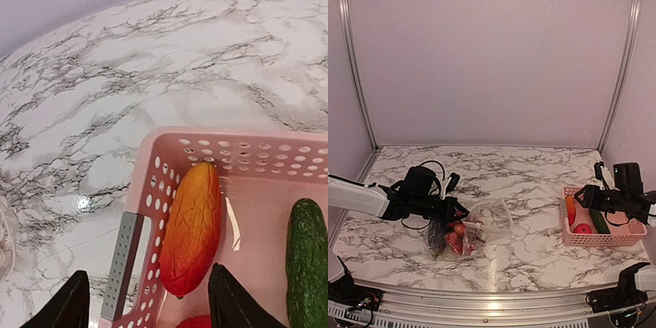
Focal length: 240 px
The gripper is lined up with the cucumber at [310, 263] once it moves 12.2 centimetres to the right and 3.7 centimetres down.
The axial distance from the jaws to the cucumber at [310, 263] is 2.5 centimetres.
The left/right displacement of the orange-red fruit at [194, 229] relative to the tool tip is 3.7 centimetres to the right.
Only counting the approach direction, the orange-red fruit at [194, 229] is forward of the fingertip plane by 6.8 centimetres.
